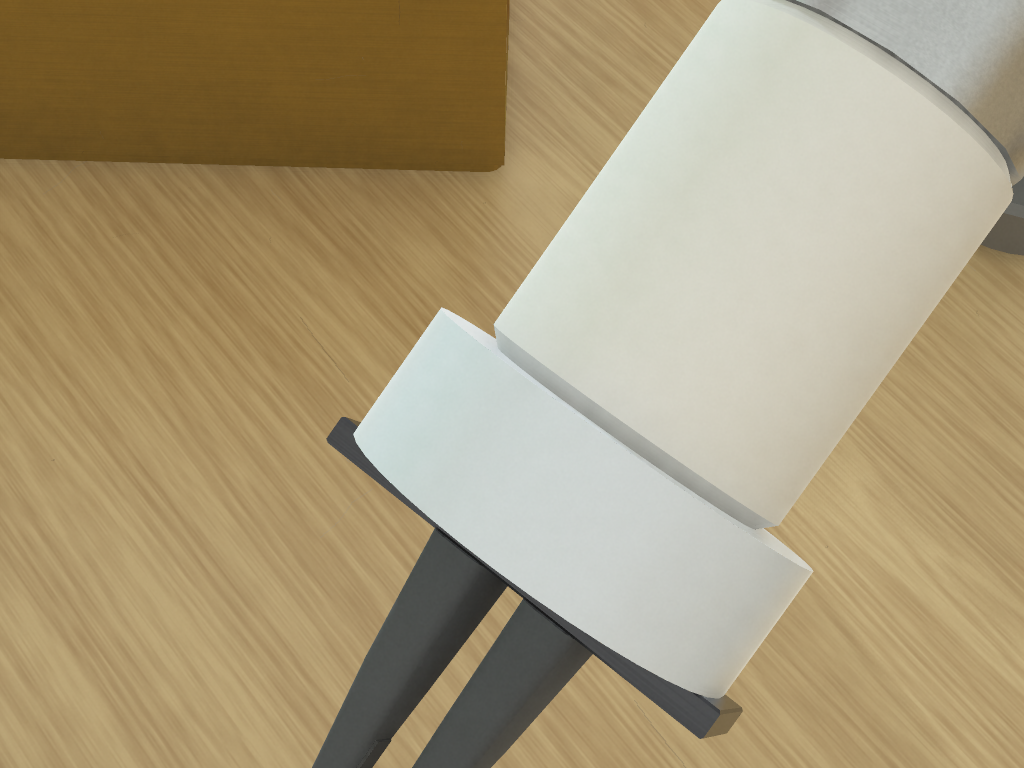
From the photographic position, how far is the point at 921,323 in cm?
27.8

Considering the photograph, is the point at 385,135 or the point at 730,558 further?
the point at 385,135

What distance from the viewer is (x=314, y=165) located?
79.8 cm

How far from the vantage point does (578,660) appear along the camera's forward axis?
28.9 centimetres

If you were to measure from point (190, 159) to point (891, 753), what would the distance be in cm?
44.0

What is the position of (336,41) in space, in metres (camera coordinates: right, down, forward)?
(-0.078, -0.153, 0.704)

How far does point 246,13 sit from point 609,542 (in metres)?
0.493

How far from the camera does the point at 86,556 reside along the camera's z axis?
0.680 meters

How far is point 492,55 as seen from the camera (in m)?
0.711

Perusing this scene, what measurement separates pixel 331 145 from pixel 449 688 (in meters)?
0.283

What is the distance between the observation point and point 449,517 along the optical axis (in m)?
0.255

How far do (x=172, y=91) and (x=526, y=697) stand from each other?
0.527m

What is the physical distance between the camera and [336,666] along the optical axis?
0.654m

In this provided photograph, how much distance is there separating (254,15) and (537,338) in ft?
1.514

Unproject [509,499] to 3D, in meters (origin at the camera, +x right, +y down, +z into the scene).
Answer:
(0.000, 0.018, 0.252)

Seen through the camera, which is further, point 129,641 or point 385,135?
point 385,135

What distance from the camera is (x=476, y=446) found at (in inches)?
10.07

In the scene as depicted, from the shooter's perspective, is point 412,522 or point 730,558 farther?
point 412,522

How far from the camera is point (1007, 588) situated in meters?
0.679

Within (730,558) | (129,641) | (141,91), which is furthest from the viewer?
(141,91)

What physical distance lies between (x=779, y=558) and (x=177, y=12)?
0.504 meters

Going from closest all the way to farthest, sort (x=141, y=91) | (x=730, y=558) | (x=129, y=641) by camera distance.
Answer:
1. (x=730, y=558)
2. (x=129, y=641)
3. (x=141, y=91)

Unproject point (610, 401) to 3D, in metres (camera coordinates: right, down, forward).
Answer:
(0.016, 0.003, 0.260)
